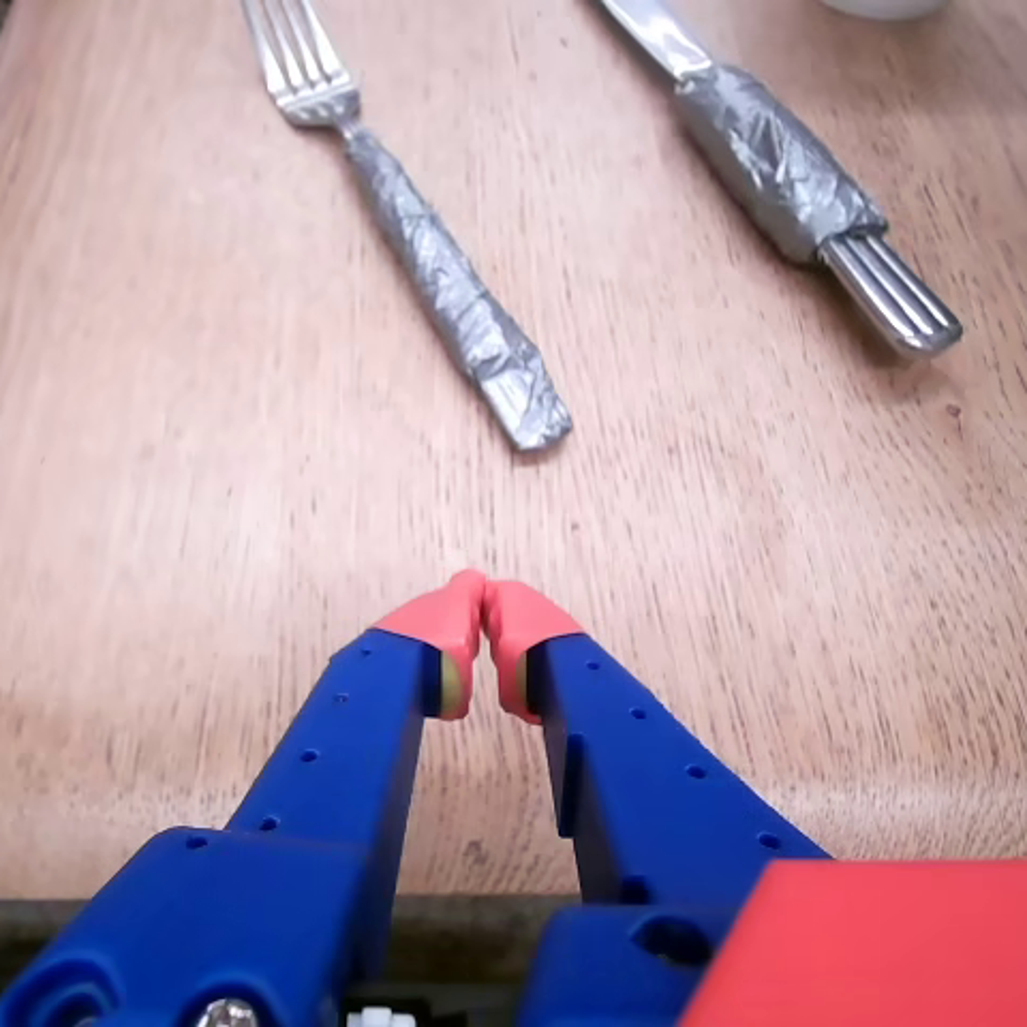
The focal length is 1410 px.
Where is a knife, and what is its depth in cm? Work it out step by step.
Location: (771, 161)
Opposite edges: (740, 204), (816, 137)
Size in the image = sqrt((816 - 740)^2 + (204 - 137)^2) = 101 px
Real size: about 1.8 cm
Depth = focal length * real size / size in the image = 1410 * 1.8 / 101 = 25.1 cm
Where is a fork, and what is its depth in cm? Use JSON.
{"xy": [309, 84], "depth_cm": 27.5}
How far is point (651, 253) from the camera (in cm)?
25.1
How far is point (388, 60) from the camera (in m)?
0.288
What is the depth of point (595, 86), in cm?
28.5
